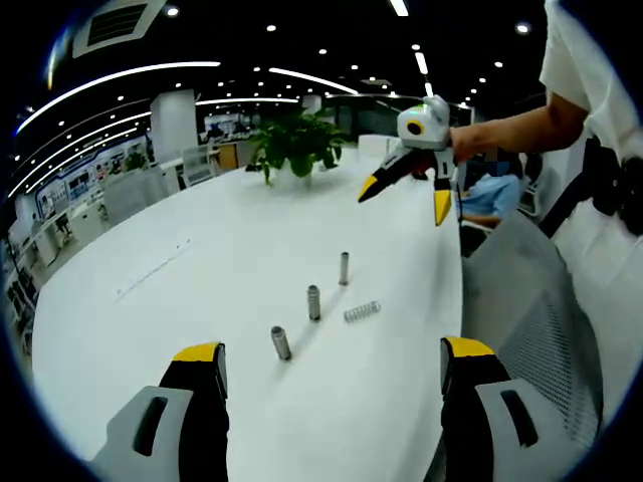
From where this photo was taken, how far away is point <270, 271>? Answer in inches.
Roughly 14.7in.
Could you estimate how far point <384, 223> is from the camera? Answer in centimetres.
Maybe 52.6cm.
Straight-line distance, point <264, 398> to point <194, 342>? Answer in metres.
Looks like 0.133m.
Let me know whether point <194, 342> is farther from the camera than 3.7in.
Yes.
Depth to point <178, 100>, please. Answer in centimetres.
Maybe 330.4cm.
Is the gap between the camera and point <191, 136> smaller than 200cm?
No.
